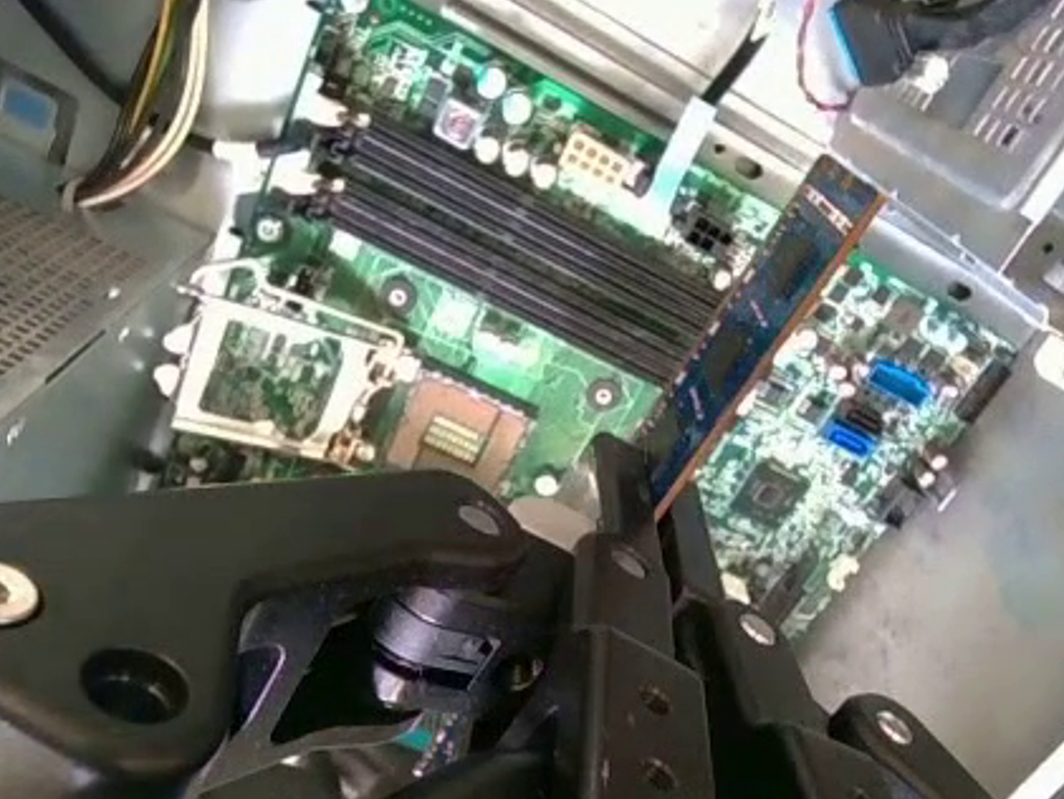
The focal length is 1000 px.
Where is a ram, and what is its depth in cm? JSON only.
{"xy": [769, 340], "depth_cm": 13.5}
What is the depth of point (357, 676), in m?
0.106
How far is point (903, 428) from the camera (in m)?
0.352
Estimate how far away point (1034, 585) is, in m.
0.296
